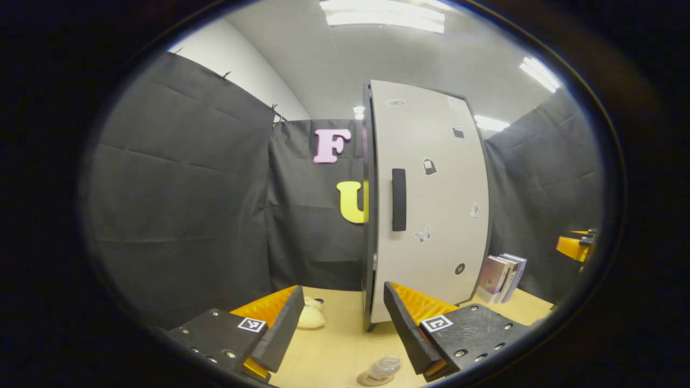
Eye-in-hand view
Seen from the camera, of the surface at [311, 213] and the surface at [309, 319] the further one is the surface at [311, 213].
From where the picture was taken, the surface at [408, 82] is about 164.0 centimeters away.
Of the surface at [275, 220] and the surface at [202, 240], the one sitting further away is the surface at [275, 220].
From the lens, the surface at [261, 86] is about 121.2 centimeters away.
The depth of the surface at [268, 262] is 89.8 centimeters.
